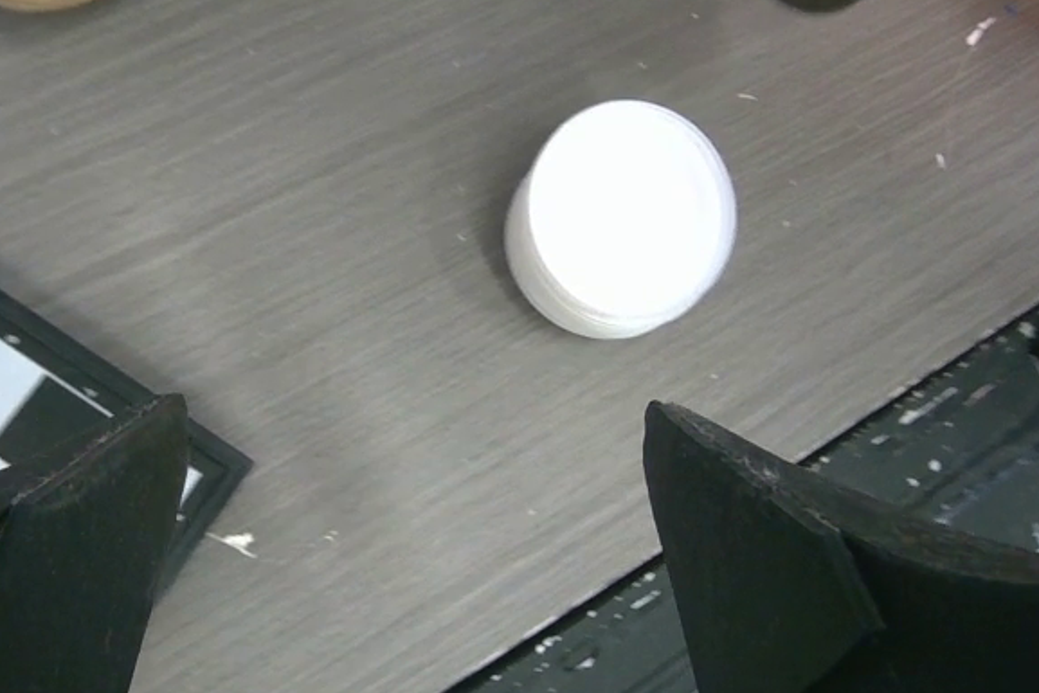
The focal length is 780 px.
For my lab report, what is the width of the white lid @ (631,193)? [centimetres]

Something like 8.9 centimetres.

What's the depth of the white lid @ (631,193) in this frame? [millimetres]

Somewhere near 321 millimetres.

